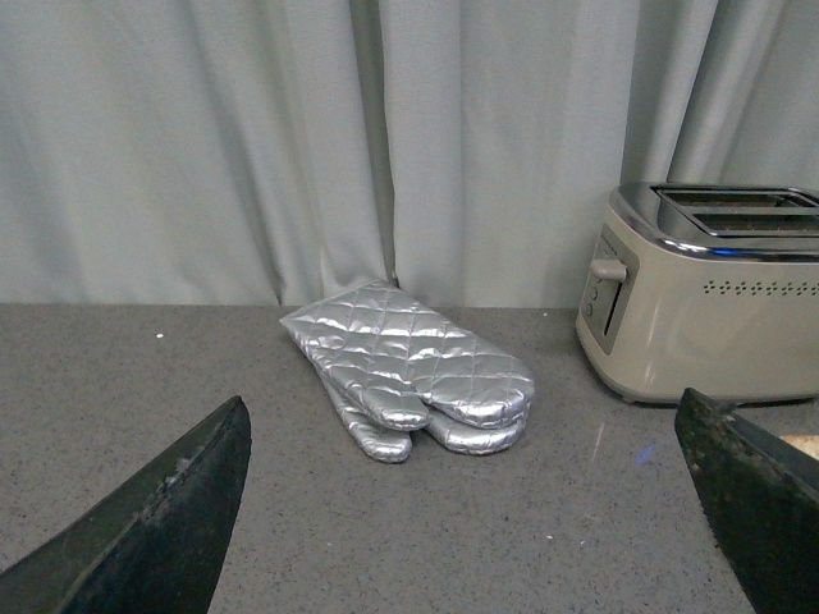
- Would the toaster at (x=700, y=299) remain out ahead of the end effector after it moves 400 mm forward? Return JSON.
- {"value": false}
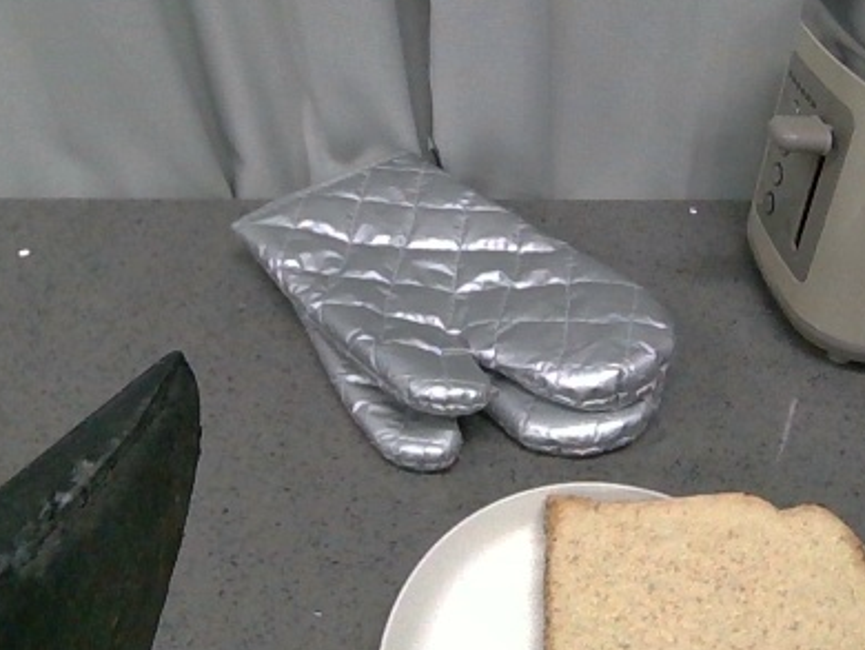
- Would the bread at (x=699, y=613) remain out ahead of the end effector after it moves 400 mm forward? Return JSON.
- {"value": false}
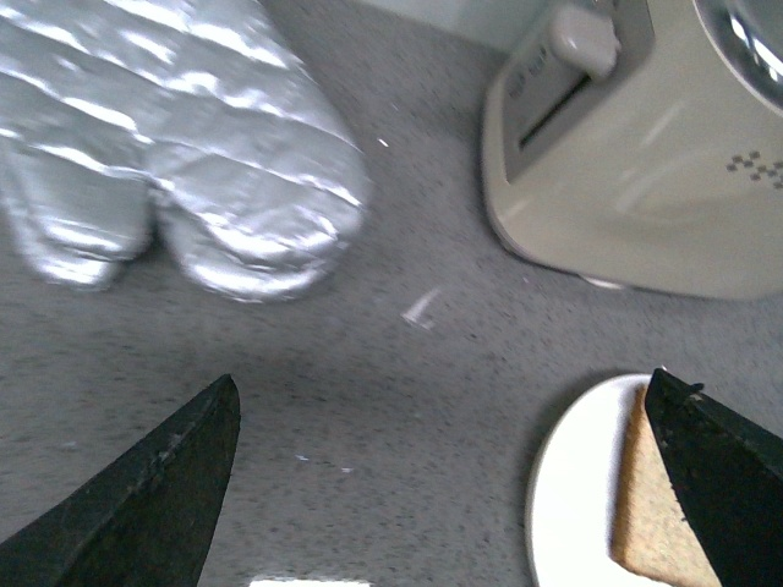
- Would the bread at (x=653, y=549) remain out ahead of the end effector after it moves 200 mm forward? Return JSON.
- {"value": false}
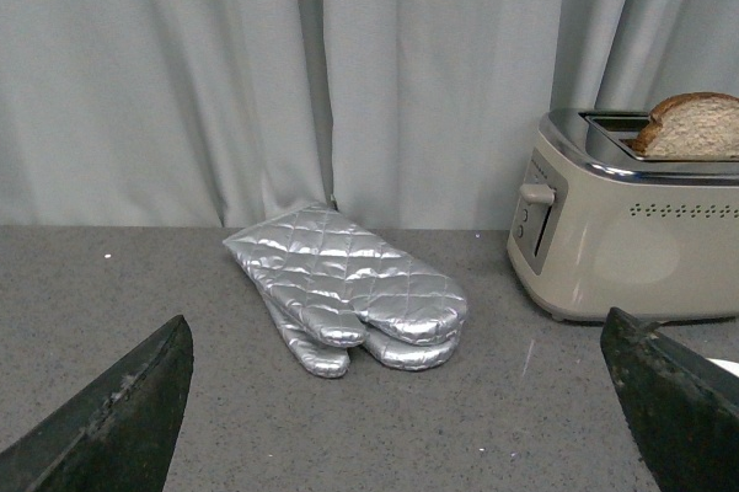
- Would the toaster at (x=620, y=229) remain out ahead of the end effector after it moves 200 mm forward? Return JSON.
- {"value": true}
